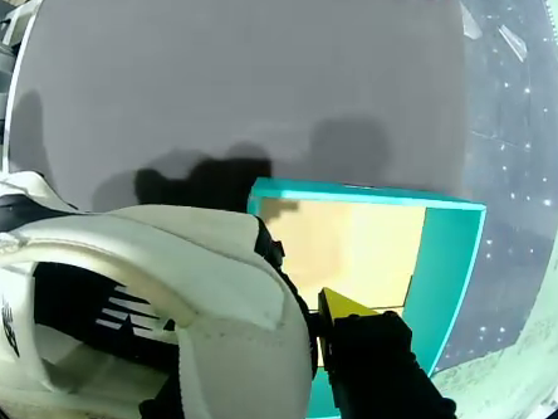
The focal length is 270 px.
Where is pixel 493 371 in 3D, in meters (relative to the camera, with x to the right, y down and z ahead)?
(1.943, 1.577, 1.521)

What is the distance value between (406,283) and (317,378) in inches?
9.66

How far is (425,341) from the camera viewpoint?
35.4 centimetres

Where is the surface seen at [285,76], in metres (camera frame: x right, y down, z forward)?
(0.008, -0.200, 0.365)

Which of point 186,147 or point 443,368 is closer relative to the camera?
point 186,147

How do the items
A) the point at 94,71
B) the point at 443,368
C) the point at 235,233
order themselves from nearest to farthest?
the point at 235,233 < the point at 94,71 < the point at 443,368

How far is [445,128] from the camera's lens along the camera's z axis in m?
0.39

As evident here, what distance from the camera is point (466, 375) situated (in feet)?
4.87

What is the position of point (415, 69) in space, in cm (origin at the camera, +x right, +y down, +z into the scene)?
(22.9, -23.6, 36.4)

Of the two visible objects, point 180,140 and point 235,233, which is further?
point 180,140

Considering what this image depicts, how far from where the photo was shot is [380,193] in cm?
29.6

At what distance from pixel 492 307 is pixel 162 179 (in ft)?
6.47

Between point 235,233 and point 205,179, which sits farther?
point 205,179

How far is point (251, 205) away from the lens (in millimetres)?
258

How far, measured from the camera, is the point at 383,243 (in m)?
0.41

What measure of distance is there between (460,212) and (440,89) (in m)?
0.22

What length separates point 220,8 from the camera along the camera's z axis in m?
0.34

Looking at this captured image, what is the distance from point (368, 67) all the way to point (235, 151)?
0.25m

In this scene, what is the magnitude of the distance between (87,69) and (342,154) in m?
0.49

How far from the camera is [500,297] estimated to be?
1.27 m

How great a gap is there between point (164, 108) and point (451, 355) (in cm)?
207.7

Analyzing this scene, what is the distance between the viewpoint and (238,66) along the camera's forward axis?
360 millimetres

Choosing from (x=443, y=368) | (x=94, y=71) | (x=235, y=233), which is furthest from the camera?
(x=443, y=368)
